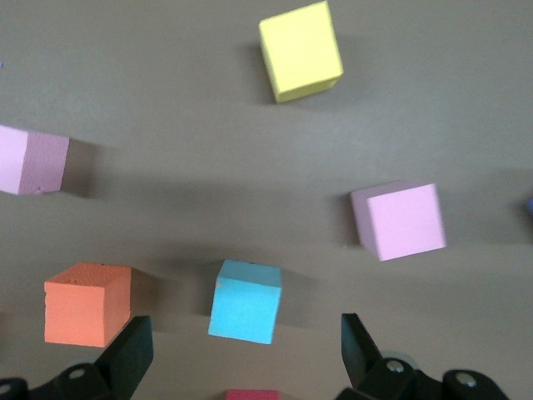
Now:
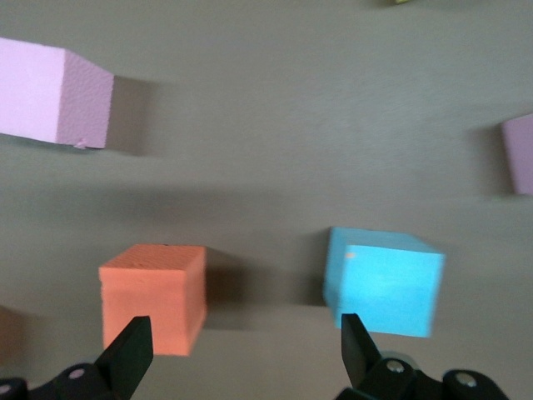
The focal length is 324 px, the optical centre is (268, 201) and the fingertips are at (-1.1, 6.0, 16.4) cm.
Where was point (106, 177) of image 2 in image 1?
[59, 212]
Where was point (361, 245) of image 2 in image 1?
[227, 278]
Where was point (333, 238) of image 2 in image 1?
[221, 268]
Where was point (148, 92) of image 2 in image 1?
[95, 152]
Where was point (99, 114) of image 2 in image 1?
[55, 168]
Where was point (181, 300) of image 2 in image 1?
[101, 308]
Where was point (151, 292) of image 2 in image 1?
[80, 302]
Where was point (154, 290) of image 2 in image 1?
[83, 300]
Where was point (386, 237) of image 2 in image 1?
[257, 270]
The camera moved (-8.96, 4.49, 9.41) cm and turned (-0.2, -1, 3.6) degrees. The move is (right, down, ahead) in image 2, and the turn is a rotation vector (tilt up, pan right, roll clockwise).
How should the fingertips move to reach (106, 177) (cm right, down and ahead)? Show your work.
Same point in image 1: (59, 212)
Lens distortion: small
With the camera's turn undone = (59, 212) rotated by (0.2, 1, -3.6) degrees = (68, 224)
Parallax in y = 224 − 177 = 47 px
Pixels from centre = 224 − 201 = 23 px
Depth = (focal length × move down − pixels from centre × move ahead) / parallax = (324 × 4.49 − 23 × 9.41) / 47 = (1454.76 − 216.43) / 47 = 1238.33 / 47 = 26.3 cm
Right of the camera = (x − centre x) × depth / focal length = (106 − 268) × 26.3 / 324 = -13.2 cm
Down from the camera = (y − centre y) × depth / focal length = (177 − 201) × 26.3 / 324 = -1.9 cm
Offset = (right, down, depth) − fingertips = (-13.2, -1.9, 26.3) − (-1.1, 6.0, 16.4) = (-12.1, -7.9, 9.9) cm
Is that point where the fingertips would close? no
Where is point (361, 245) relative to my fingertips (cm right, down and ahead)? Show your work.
Same point in image 1: (227, 278)
Lens distortion: small
With the camera's turn undone = (227, 278) rotated by (0.2, 1, -3.6) degrees = (238, 279)
Parallax in x = 238 − 361 = -123 px
Pixels from centre = 238 − 268 = -30 px
Depth = (focal length × move right − pixels from centre × move ahead) / parallax = (324 × (-8.96) − (-30) × 9.41) / (-123) = (-2903.04 − (-282.3)) / (-123) = -2620.74 / (-123) = 21.3 cm
Right of the camera = (x − centre x) × depth / focal length = (361 − 268) × 21.3 / 324 = 6.1 cm
Down from the camera = (y − centre y) × depth / focal length = (245 − 201) × 21.3 / 324 = 2.9 cm
Offset = (right, down, depth) − fingertips = (6.1, 2.9, 21.3) − (-1.1, 6.0, 16.4) = (7.2, -3.1, 4.9) cm
Is that point where the fingertips would close? no
